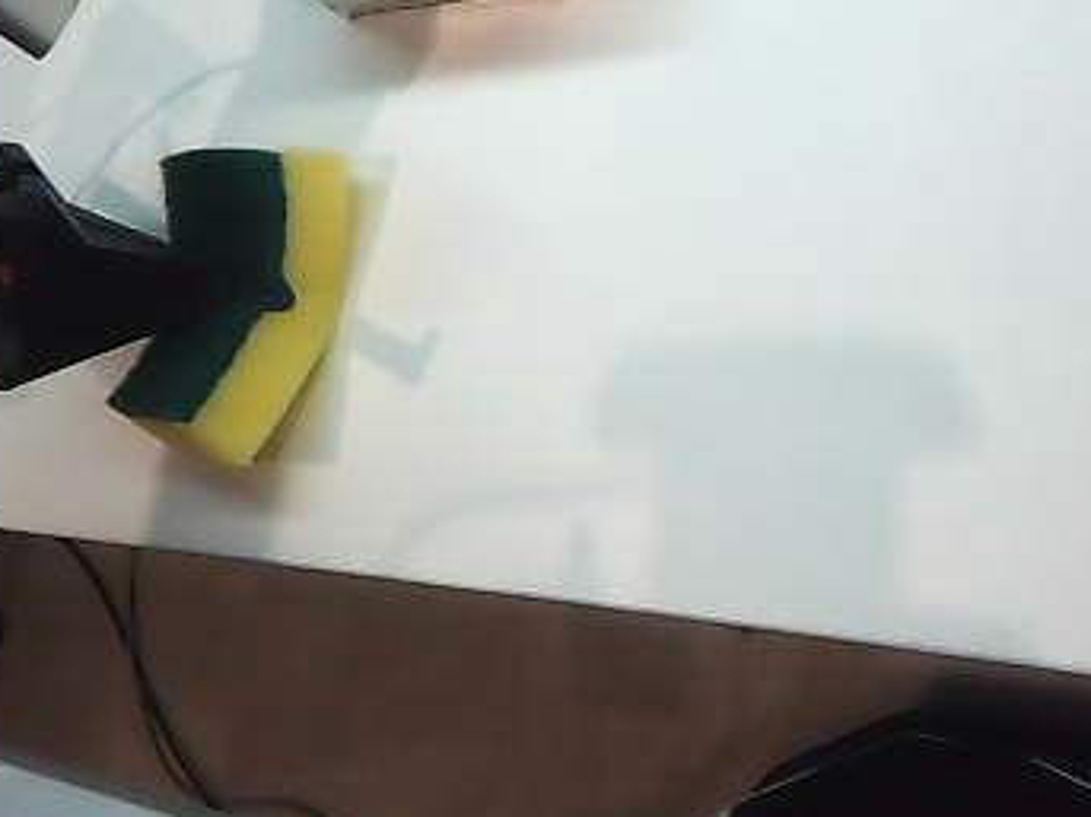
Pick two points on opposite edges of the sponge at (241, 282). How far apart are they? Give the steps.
True size ≈ 9.9 cm
Edge pixels: (204, 454), (270, 153)
Size in pixels = √((270 − 204)² + (454 − 153)²) = 308 px
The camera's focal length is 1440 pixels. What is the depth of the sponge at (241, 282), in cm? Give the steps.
Depth = focal length × true size / size in pixels = 1440 × 9.9 / 308 = 46.3 cm
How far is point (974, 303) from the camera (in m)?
0.33
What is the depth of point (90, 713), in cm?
169.4
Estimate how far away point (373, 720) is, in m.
1.43
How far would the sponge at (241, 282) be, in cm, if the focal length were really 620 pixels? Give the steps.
Depth = focal length × true size / size in pixels = 620 × 9.9 / 308 = 19.9 cm
